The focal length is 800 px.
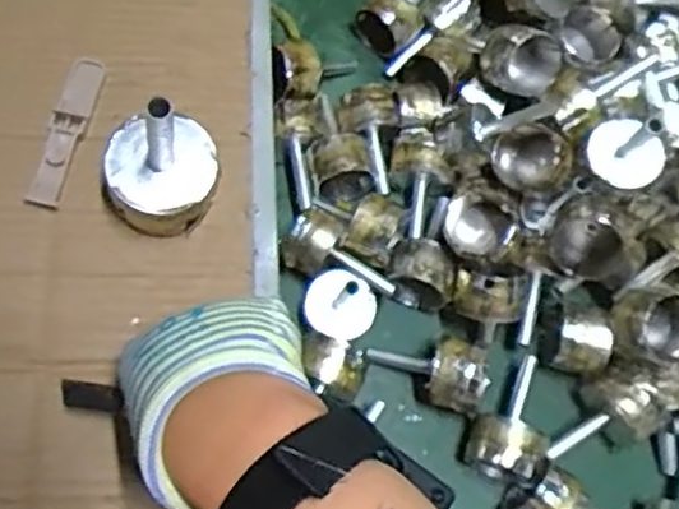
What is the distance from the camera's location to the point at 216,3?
51.6 centimetres

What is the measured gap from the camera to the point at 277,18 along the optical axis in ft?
2.75

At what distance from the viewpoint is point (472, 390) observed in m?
0.70

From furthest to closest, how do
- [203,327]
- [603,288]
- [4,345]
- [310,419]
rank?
[603,288]
[4,345]
[203,327]
[310,419]

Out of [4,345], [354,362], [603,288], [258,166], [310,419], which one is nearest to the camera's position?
[310,419]

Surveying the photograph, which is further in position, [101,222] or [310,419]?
[101,222]

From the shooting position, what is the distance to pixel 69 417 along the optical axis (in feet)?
1.38

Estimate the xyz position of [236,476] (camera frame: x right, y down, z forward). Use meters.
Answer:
(-0.036, 0.077, 0.282)

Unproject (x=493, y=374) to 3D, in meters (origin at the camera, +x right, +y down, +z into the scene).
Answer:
(0.142, 0.111, 0.788)

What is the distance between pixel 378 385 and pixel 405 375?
0.090ft

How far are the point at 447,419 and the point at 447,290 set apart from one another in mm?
121

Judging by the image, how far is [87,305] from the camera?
44.4 centimetres

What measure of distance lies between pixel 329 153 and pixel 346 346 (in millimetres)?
181

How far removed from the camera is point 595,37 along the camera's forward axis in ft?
2.64

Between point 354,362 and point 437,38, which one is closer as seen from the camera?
point 354,362

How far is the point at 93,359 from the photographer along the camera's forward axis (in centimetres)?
43.3

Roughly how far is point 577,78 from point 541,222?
0.450ft

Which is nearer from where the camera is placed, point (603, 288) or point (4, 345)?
point (4, 345)

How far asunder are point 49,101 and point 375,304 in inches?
14.52

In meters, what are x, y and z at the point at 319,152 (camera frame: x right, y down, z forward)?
(-0.020, -0.097, 0.759)

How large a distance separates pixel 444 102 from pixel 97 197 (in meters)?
0.44

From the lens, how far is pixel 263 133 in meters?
0.51

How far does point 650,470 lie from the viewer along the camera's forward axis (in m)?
0.77
